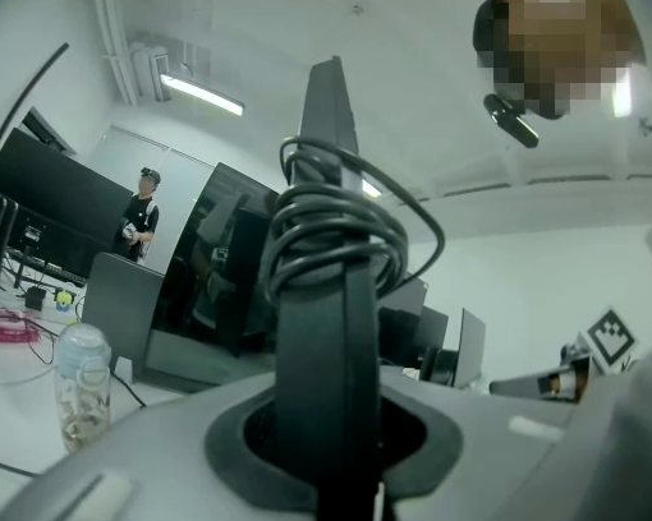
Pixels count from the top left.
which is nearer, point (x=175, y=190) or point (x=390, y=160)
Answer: Point (x=175, y=190)
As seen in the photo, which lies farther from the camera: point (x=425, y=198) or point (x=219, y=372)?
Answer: Point (x=425, y=198)
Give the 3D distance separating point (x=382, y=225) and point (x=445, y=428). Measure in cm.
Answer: Around 8.6 centimetres
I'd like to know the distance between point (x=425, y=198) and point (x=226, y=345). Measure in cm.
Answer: Around 425.3 centimetres
